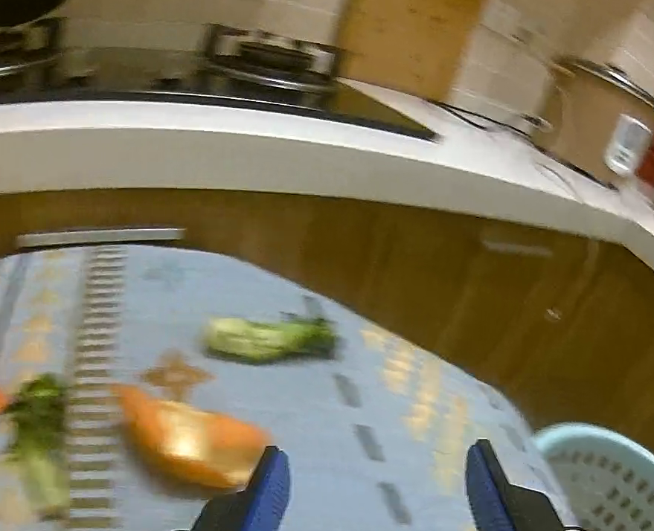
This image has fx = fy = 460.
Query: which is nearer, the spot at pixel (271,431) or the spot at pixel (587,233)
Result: The spot at pixel (271,431).
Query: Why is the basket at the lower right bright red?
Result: It isn't red; it's pale blue-green.
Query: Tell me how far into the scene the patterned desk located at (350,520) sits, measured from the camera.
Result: 0.201 m.
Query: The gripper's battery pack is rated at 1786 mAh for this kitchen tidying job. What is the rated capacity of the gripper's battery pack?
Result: 1786 mAh
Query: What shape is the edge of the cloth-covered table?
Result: Curved and rounded
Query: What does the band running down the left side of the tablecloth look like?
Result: Ladder-like, with many short crosswise stripes
